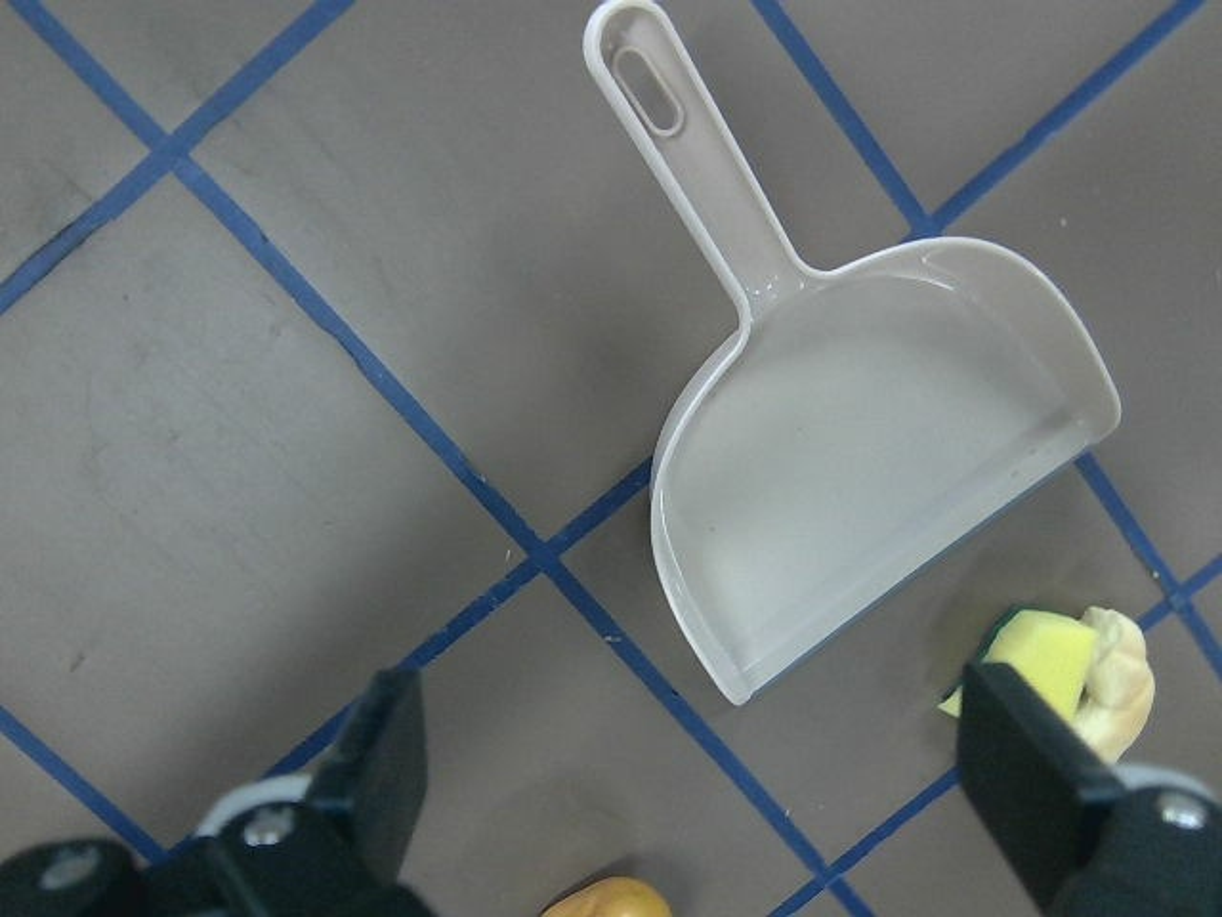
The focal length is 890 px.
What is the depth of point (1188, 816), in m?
0.094
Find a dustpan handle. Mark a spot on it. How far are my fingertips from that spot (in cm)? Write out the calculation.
Where the fingertips would meet: pixel (689, 672), depth: about 15.9 cm
Dustpan handle: pixel (638, 62), depth: about 39.0 cm
Ahead = object depth - fingertip depth = 39.0 - 15.9 = 23.1 cm
Right of the fingertips: about -0.6 cm
Down from the fingertips: about -21.1 cm
Total distance = sqrt(ahead^2 + right^2 + down^2) = sqrt(23.1^2 + (-0.6)^2 + (-21.1)^2) = 31.3 cm
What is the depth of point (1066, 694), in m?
0.443
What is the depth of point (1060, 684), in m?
0.442
